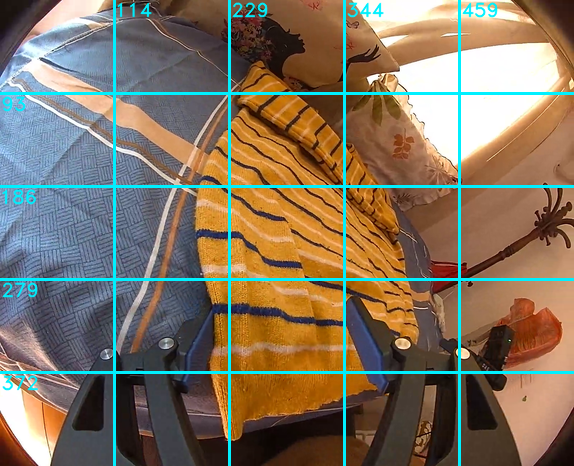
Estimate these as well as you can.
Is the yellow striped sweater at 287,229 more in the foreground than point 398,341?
no
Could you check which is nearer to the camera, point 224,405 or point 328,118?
It looks like point 224,405 is nearer.
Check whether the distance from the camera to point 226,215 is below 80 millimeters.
no
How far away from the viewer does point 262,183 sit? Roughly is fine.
190 millimeters or so.
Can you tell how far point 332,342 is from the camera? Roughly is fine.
Depth: 149 millimeters.
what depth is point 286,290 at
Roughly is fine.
It's 141 millimeters away.
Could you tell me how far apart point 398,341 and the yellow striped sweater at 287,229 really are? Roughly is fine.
~119 millimeters
